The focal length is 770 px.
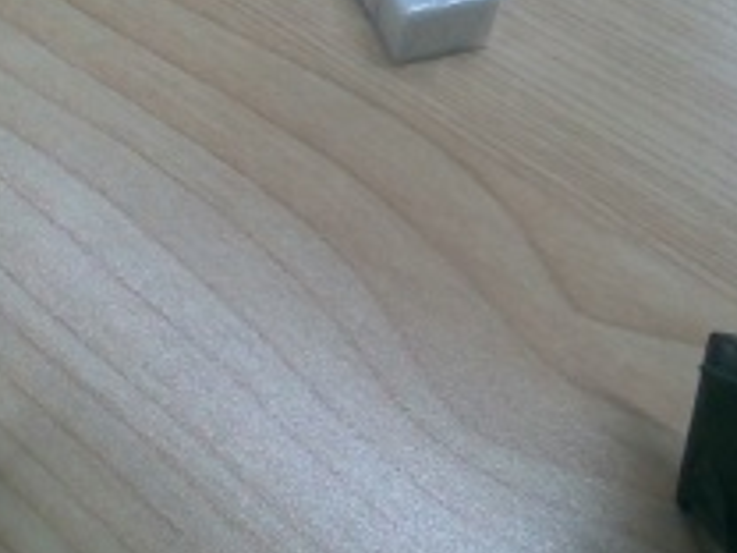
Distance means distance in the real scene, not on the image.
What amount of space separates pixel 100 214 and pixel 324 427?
4.7cm

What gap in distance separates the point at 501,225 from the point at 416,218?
1.3cm

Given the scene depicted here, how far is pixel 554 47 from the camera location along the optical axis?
14.2cm

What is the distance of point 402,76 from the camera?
0.135 m

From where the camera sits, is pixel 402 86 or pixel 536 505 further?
pixel 402 86

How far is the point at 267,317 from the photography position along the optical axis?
109mm

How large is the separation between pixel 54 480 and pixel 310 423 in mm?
34

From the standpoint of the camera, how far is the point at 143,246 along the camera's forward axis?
0.112 metres

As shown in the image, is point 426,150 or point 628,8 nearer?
point 426,150

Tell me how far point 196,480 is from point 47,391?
2.4cm

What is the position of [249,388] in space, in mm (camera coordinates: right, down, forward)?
(-16, 15, 103)

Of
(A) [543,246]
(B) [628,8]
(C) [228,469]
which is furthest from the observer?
(B) [628,8]

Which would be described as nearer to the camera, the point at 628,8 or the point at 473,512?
the point at 473,512

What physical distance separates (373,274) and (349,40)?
47 millimetres

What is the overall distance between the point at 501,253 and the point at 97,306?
0.196 ft

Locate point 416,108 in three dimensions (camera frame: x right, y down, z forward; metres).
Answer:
(0.007, -0.028, 0.131)

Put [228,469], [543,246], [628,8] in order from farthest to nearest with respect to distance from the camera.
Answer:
[628,8]
[543,246]
[228,469]

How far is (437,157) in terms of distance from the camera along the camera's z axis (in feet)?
0.416

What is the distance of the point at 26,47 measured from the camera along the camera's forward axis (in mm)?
128

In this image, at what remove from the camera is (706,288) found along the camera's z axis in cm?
12.0

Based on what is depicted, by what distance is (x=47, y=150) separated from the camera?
4.66 inches

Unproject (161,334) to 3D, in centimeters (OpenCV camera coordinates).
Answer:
(-2.9, 0.8, 10.5)

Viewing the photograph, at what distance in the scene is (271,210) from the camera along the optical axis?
11.8cm
